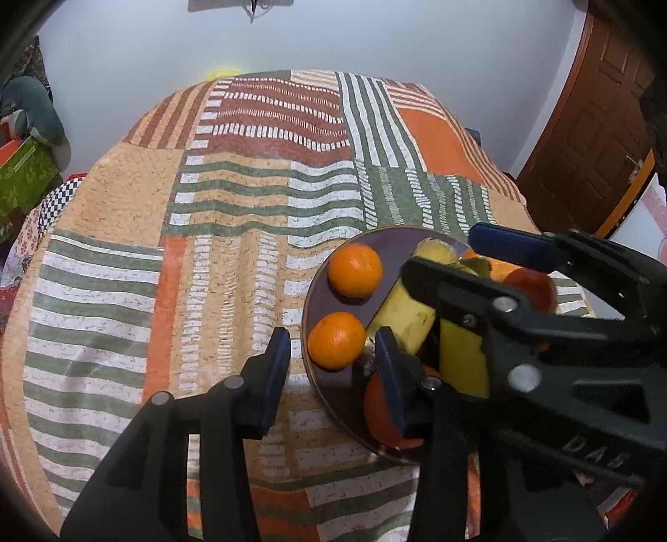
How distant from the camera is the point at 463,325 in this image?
0.073 meters

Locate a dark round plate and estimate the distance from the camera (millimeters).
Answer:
[317,292], 173 millimeters

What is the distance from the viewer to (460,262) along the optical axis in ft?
0.481

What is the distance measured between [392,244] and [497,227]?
10.0cm

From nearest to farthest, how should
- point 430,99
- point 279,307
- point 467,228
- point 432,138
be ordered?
point 279,307, point 467,228, point 432,138, point 430,99

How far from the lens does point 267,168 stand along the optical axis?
24.7 centimetres

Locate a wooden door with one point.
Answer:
(592, 137)

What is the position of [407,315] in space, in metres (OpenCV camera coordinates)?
(0.045, 0.029, 0.150)

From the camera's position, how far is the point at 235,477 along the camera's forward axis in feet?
0.134

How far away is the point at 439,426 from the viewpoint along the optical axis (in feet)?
0.181

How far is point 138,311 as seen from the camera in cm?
15.2

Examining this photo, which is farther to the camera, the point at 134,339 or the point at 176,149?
the point at 176,149

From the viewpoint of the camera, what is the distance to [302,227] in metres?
0.229

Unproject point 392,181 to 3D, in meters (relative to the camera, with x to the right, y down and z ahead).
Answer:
(0.069, -0.104, 0.288)

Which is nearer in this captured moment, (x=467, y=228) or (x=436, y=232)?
(x=436, y=232)

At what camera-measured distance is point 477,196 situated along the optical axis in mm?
318

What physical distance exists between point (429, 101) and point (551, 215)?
172.8 centimetres

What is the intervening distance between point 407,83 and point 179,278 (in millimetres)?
607

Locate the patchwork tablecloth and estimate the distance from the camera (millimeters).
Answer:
[233, 201], 222 millimeters

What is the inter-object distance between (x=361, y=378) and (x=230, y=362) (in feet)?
0.279
